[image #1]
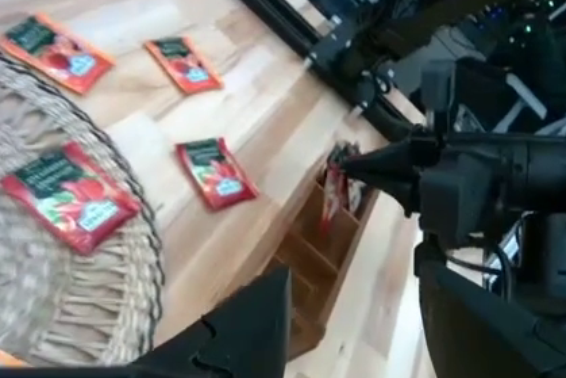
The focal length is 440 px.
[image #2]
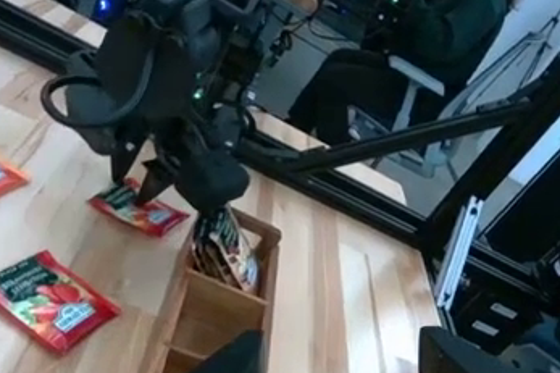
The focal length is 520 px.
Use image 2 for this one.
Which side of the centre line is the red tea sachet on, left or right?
left

